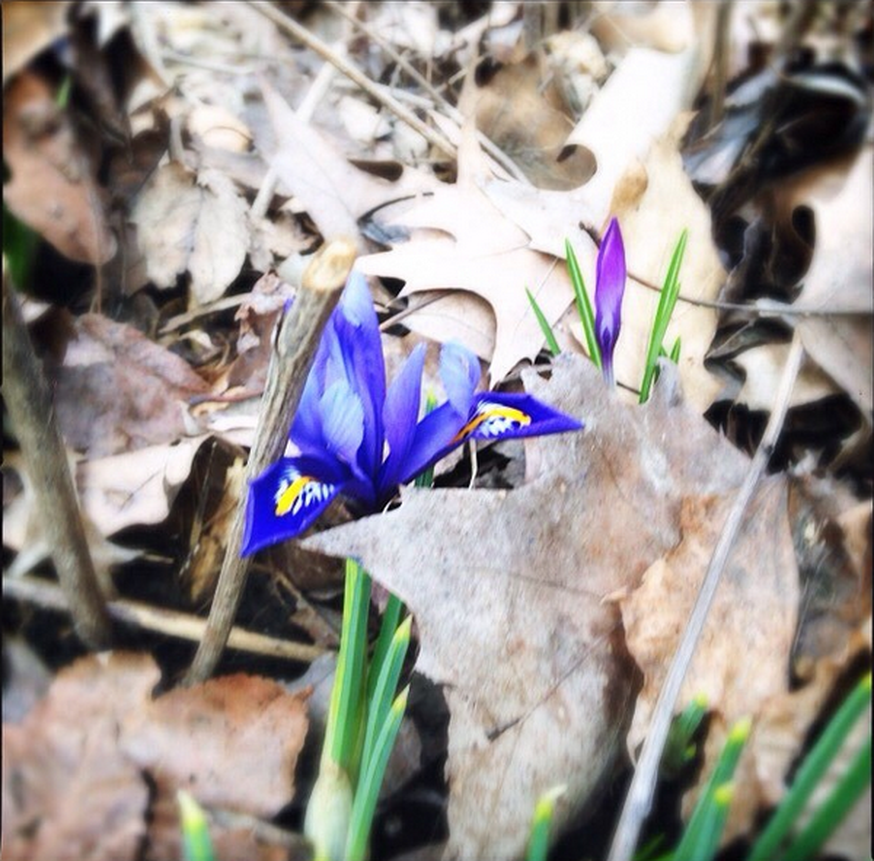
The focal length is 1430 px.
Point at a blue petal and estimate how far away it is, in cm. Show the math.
Location: (361, 364)
Endpoints: (353, 271), (375, 478)
Size in the image = √((375 − 353)² + (478 − 271)²) = 208 px
Physical size ≈ 4.5 cm
Distance from the camera = focal length × physical size / size in the image = 1430 × 4.5 / 208 = 30.9 cm
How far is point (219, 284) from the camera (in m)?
0.43
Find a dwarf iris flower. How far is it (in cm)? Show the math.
Location: (376, 424)
Endpoints: (251, 485), (478, 375)
Size in the image = √((478 − 251)² + (485 − 375)²) = 252 px
Physical size ≈ 5.4 cm
Distance from the camera = focal length × physical size / size in the image = 1430 × 5.4 / 252 = 30.6 cm
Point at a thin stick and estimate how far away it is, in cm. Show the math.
Location: (277, 427)
Endpoints: (198, 681), (338, 239)
Size in the image = √((338 − 198)² + (681 − 239)²) = 464 px
Physical size ≈ 9.1 cm
Distance from the camera = focal length × physical size / size in the image = 1430 × 9.1 / 464 = 28.0 cm
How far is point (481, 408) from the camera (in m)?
0.31
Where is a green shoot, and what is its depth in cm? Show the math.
Location: (348, 673)
Endpoints: (348, 775), (357, 563)
Size in the image = √((357 − 348)² + (775 − 563)²) = 212 px
Physical size ≈ 4.6 cm
Distance from the camera = focal length × physical size / size in the image = 1430 × 4.6 / 212 = 31.0 cm
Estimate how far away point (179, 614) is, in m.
0.36
